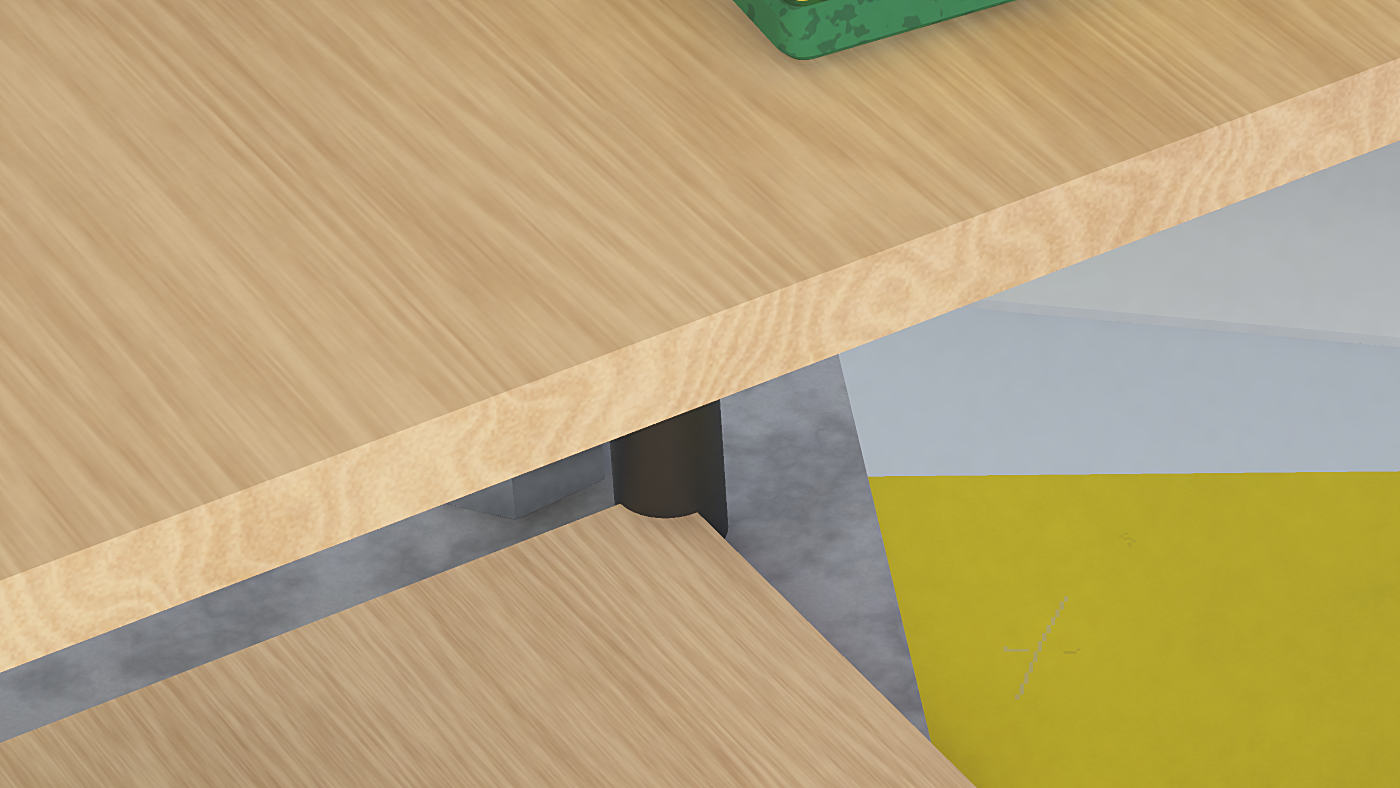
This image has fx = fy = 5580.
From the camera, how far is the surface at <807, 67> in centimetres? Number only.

53.4

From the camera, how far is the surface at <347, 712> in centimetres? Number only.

89.4

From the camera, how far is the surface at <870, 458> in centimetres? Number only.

256.2

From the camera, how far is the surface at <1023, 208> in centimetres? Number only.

51.4

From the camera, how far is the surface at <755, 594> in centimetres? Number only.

91.3

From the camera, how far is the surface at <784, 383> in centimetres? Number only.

97.8

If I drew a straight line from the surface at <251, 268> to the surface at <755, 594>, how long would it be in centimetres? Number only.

40.8

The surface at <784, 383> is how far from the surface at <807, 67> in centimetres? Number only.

44.5

